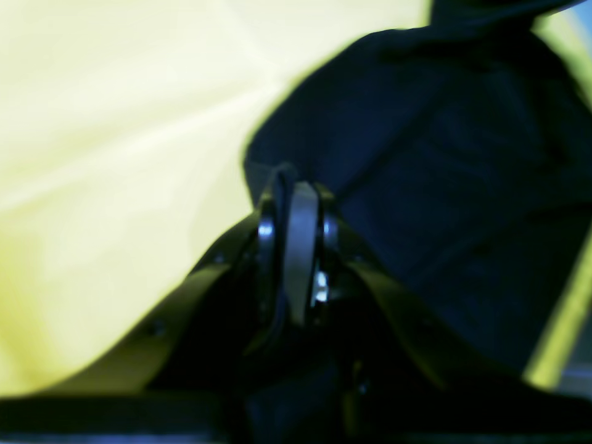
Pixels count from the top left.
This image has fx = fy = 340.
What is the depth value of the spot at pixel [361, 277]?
8.0 centimeters

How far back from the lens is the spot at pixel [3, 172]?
17.1 centimeters

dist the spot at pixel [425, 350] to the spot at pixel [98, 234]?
17.9 centimeters

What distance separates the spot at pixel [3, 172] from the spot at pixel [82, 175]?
3.6 centimeters

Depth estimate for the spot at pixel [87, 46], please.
20.6 centimeters

